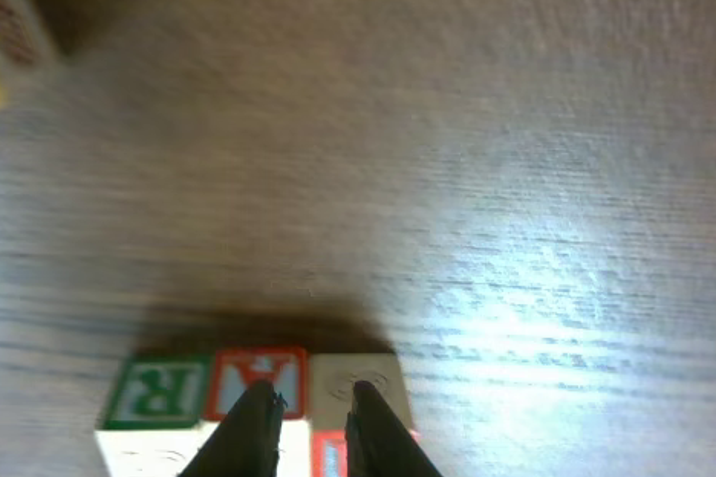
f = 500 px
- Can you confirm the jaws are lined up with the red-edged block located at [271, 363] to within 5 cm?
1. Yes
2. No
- 1
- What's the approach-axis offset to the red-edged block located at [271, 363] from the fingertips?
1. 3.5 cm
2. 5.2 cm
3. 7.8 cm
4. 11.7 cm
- 2
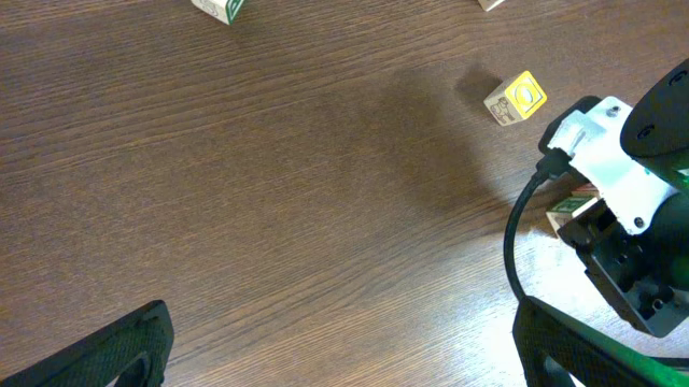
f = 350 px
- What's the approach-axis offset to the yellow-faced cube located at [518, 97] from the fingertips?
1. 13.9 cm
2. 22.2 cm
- 2
